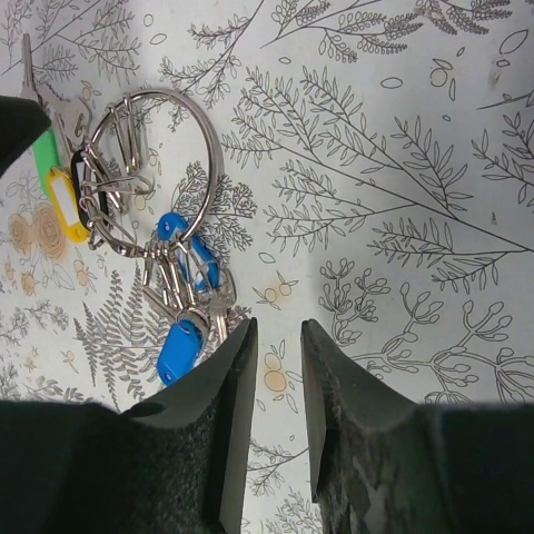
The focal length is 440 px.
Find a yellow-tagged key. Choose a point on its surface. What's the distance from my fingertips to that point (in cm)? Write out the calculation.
Where the fingertips would meet: at (280, 326), depth ≈ 14.9 cm
Yellow-tagged key: at (59, 186), depth ≈ 27.0 cm
Forward = object depth - fingertip depth = 27.0 - 14.9 = 12.1 cm
Right of the fingertips ≈ -13.8 cm
Down from the fingertips ≈ -7.2 cm
Distance = sqrt(forward^2 + right^2 + down^2) = sqrt(12.1^2 + (-13.8)^2 + (-7.2)^2) = 19.7 cm
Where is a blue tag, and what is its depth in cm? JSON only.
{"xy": [172, 223], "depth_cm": 22.7}
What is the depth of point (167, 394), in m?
0.083
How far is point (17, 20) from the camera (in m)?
0.271
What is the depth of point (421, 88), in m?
0.152
